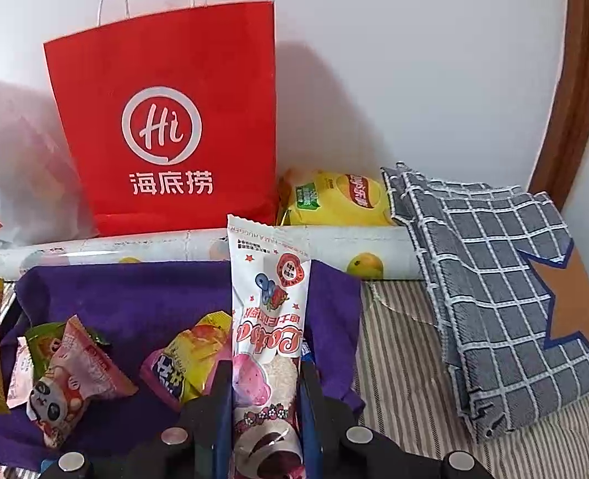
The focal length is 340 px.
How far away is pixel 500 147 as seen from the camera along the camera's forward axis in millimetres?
466

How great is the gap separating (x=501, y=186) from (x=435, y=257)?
0.33 meters

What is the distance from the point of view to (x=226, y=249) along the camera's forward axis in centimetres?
33.4

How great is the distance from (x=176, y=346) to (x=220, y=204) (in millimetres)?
181

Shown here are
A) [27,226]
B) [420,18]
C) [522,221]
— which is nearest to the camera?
[27,226]

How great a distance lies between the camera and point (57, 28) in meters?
0.31

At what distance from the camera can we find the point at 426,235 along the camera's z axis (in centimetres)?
31.5

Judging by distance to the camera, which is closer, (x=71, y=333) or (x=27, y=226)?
(x=71, y=333)

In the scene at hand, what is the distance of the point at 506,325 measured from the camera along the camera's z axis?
285 mm

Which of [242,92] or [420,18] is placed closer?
[242,92]

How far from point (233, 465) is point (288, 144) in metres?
0.42

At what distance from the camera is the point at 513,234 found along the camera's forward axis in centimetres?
37.1

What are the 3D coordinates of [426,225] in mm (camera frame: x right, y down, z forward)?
(130, -16, 319)

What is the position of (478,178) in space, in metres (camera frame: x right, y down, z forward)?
(0.304, -0.108, 0.500)

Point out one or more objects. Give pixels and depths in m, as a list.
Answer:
- pink-white strawberry bar [270,337]: 0.109 m
- checked cloth [490,288]: 0.316 m

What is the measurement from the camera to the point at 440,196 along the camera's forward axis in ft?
1.28

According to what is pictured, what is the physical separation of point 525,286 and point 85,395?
44.9cm

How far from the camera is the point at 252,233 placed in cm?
12.3
